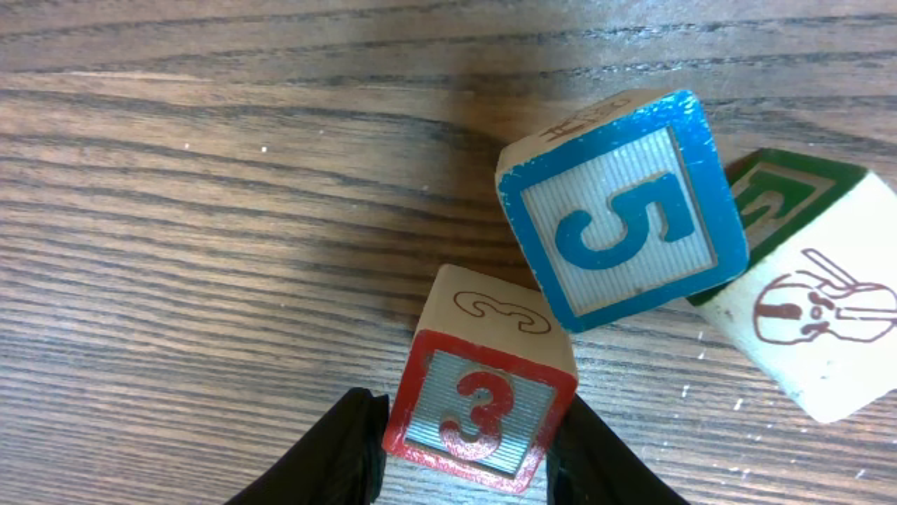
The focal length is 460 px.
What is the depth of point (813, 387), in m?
0.072
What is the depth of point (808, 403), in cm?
7.3
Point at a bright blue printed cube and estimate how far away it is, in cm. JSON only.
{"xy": [614, 194], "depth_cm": 6.6}
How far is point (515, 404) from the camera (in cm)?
8.1
